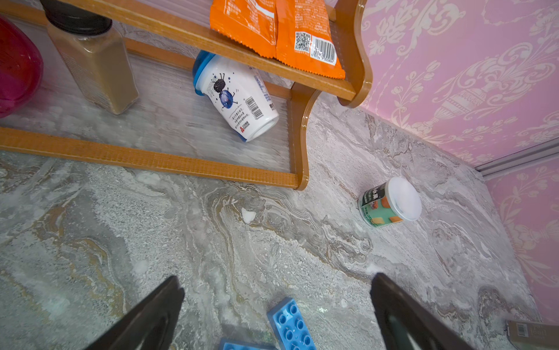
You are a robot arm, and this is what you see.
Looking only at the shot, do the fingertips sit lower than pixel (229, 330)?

No.

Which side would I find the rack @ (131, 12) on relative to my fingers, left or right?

Should be left.

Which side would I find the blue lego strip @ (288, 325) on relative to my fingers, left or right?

Should be right.

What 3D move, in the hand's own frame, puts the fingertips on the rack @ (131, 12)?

Using the gripper's own axes, the move from the fingertips to the rack @ (131, 12) is 3.9 in left, 4.7 in up and 4.0 in forward.

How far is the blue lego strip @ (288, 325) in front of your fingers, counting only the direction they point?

Close to 2.4 in.

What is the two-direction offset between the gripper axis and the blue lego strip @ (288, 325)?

The gripper should go 0.5 in right and 6.0 in down.

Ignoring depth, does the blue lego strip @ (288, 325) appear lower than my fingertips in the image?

Yes.

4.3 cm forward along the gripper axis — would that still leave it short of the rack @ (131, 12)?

yes

